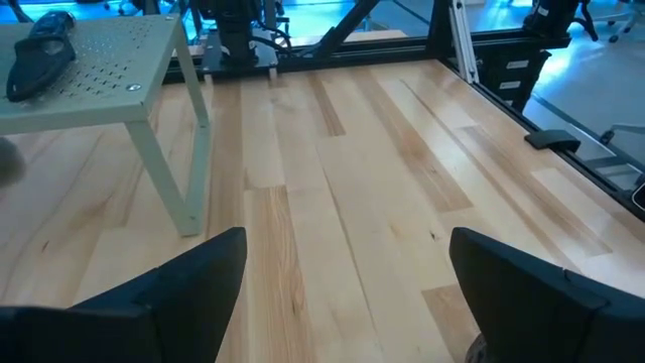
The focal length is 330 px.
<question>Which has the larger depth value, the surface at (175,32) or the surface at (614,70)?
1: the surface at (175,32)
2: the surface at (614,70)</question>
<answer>2</answer>
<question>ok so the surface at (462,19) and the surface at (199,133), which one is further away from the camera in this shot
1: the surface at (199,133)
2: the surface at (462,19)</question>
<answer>2</answer>
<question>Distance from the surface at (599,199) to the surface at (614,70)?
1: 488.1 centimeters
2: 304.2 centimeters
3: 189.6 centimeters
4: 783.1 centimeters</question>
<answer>2</answer>
